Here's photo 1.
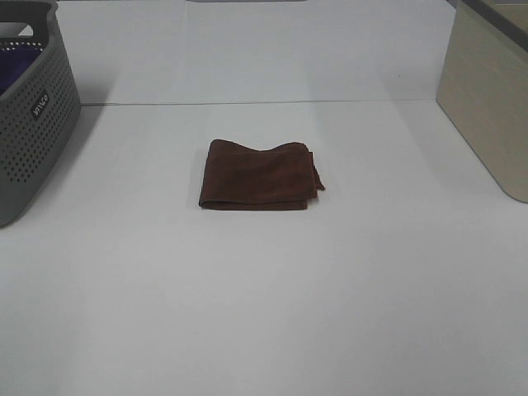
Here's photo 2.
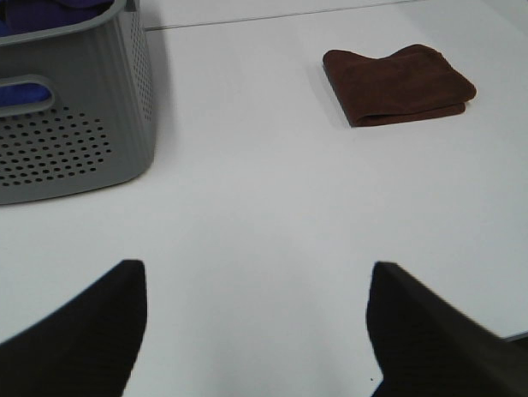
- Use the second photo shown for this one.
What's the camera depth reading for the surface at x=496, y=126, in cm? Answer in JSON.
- {"value_cm": 53.7}
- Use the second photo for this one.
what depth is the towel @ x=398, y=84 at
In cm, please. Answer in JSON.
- {"value_cm": 57.2}
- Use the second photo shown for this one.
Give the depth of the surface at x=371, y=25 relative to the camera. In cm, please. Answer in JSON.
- {"value_cm": 68.5}
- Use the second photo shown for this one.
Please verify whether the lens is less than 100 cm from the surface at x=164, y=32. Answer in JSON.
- {"value": true}
